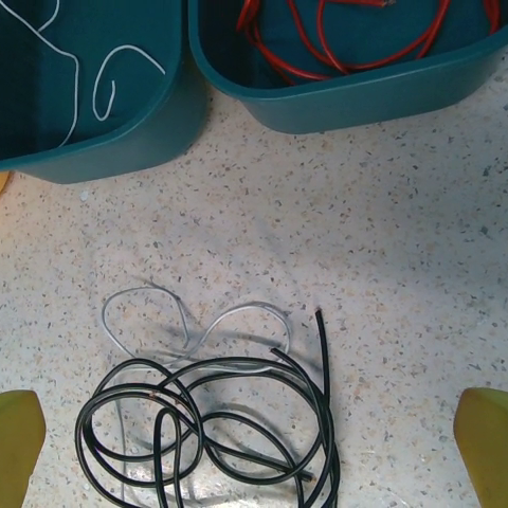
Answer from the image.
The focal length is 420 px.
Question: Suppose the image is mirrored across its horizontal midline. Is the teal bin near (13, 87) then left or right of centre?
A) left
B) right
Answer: A) left

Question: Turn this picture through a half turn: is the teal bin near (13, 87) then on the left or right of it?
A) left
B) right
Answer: B) right

